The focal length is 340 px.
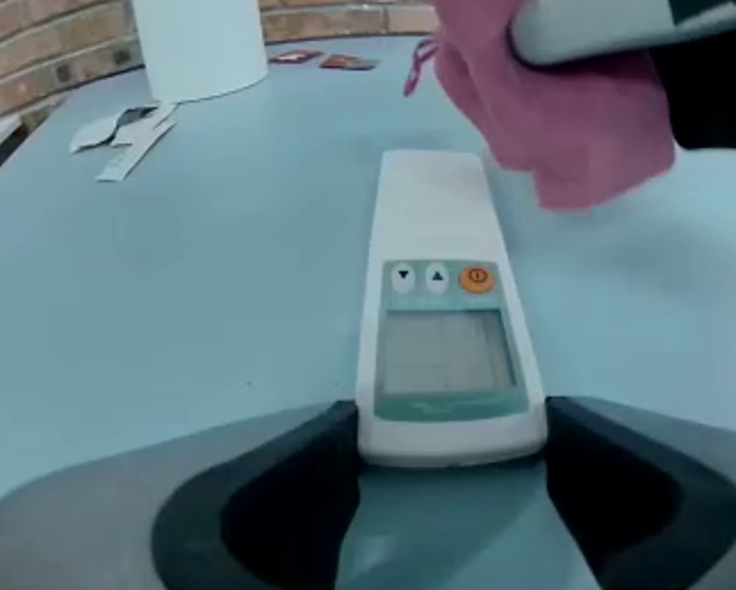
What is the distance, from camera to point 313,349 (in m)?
0.13

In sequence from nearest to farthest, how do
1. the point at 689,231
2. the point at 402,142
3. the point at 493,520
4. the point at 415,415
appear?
the point at 493,520, the point at 415,415, the point at 689,231, the point at 402,142

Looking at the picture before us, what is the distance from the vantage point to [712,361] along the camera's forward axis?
0.10 metres

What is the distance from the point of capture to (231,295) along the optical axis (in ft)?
0.49

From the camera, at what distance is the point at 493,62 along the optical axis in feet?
0.34

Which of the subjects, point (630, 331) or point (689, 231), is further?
point (689, 231)

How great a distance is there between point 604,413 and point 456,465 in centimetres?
4.3

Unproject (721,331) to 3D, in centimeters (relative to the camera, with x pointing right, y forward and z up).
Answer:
(15.2, 10.4, -2.4)

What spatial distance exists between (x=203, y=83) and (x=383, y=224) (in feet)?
1.01

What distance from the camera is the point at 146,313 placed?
0.15m

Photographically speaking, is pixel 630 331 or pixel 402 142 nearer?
pixel 630 331

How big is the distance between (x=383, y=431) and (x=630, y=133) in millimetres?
136

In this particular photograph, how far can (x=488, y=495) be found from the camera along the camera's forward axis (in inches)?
3.63

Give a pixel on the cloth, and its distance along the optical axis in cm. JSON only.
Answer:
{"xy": [545, 94], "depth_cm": 9.8}

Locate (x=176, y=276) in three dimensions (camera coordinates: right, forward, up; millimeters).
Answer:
(-91, 160, 6)

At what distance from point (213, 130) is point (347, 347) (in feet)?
0.78

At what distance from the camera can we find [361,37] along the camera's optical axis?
0.51 m

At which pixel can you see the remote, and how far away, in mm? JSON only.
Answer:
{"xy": [443, 299], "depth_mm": 129}

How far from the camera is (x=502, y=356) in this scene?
10.4 cm
